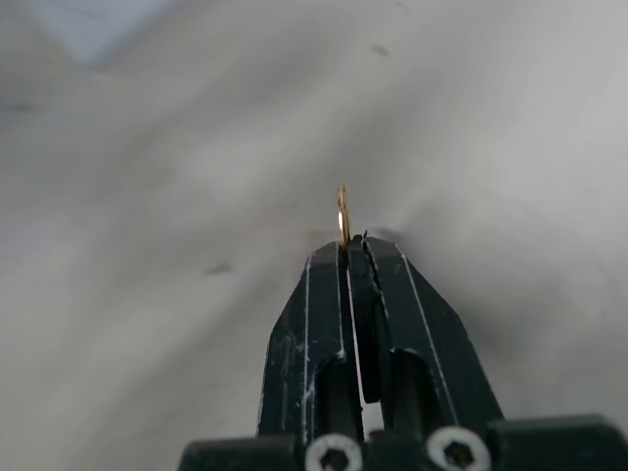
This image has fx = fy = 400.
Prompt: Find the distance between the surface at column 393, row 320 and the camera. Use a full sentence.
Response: The distance from the camera to the surface at column 393, row 320 is 66 mm.

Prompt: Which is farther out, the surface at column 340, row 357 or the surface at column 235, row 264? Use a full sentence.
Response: Depth comparison of the surface at column 340, row 357 and the surface at column 235, row 264: the farther is the surface at column 235, row 264.

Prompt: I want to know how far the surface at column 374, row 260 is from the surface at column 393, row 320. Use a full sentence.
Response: distance from the surface at column 374, row 260 to the surface at column 393, row 320 is roughly 16 mm

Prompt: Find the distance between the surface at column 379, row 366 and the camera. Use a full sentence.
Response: The surface at column 379, row 366 lies at roughly 69 mm from the camera.

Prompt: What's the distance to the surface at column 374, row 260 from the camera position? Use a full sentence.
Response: From the viewpoint of this photo, the surface at column 374, row 260 is 79 mm away.

